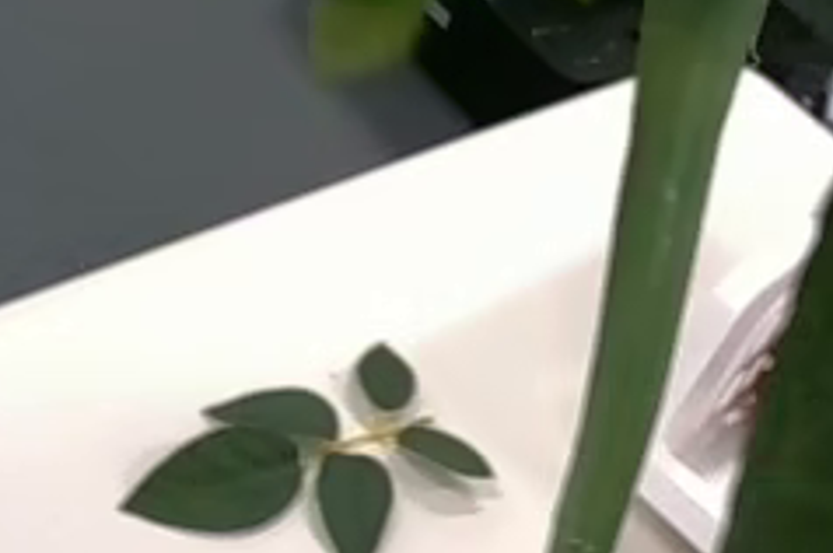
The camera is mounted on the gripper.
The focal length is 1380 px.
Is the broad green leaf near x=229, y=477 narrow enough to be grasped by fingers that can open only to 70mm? yes
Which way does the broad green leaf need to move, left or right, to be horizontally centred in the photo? right
